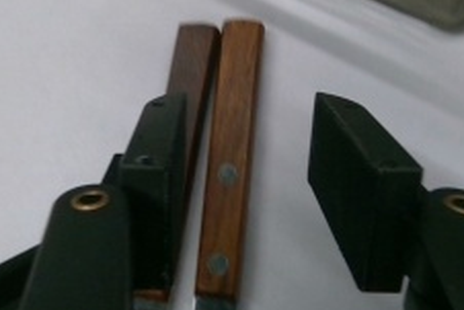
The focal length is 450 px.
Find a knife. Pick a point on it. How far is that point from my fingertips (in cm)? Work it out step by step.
Where the fingertips would meet: at (240, 120), depth ~ 11.2 cm
Knife: at (233, 120), depth ~ 15.3 cm
Ahead = object depth - fingertip depth = 15.3 - 11.2 = 4.1 cm
Right of the fingertips ~ 0.1 cm
Down from the fingertips ~ 0.2 cm
Straight-line distance = sqrt(ahead**2 + right**2 + down**2) = sqrt(4.1**2 + 0.1**2 + 0.2**2) = 4.1 cm
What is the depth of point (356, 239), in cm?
8.0
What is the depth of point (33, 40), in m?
0.182
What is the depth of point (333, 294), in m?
0.134
